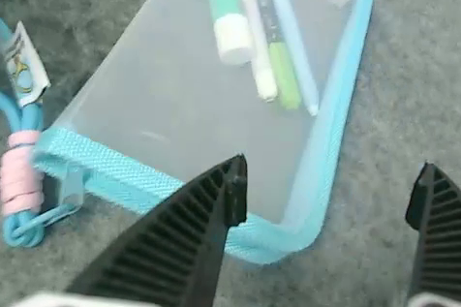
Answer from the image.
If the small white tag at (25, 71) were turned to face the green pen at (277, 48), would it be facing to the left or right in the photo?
right

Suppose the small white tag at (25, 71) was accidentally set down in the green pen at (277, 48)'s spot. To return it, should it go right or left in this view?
left

